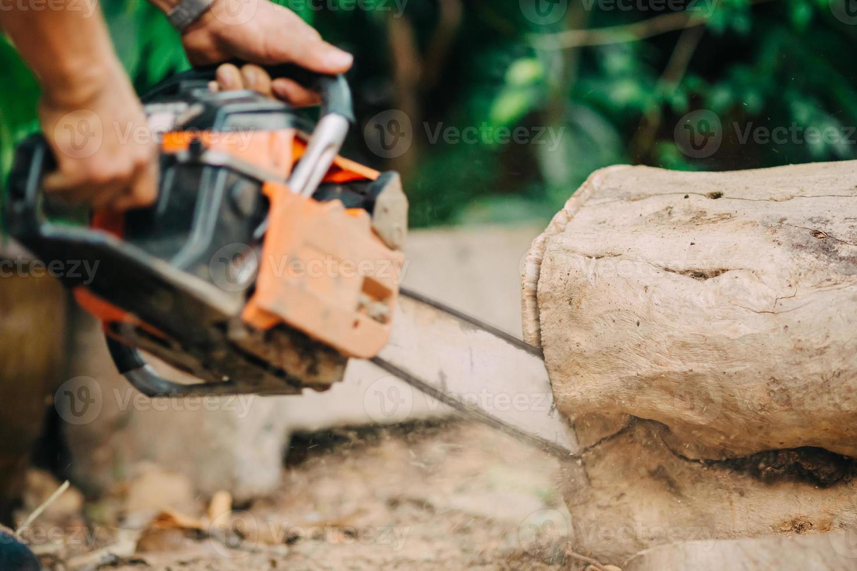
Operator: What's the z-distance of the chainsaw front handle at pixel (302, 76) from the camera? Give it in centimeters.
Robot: 103.7
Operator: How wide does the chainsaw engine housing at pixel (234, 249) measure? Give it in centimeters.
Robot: 27.5
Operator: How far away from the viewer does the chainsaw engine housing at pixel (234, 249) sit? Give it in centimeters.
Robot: 84.8
